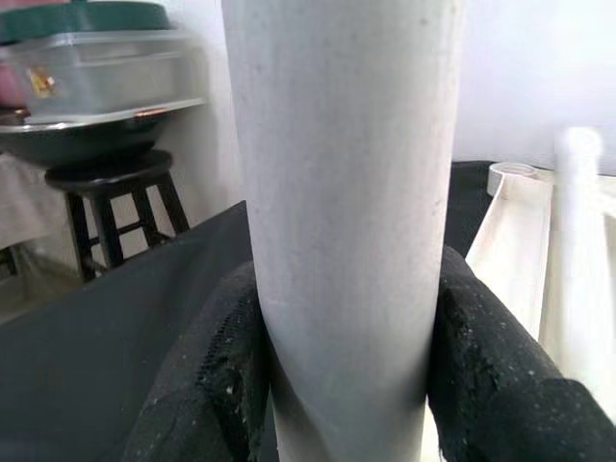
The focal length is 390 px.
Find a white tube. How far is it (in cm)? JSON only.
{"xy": [345, 86], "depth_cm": 5.1}
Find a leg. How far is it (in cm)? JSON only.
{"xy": [167, 192], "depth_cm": 84.5}
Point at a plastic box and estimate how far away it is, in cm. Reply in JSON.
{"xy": [73, 76], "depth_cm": 66.7}
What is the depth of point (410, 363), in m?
0.068
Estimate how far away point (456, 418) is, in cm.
6.4
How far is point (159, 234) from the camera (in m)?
0.968
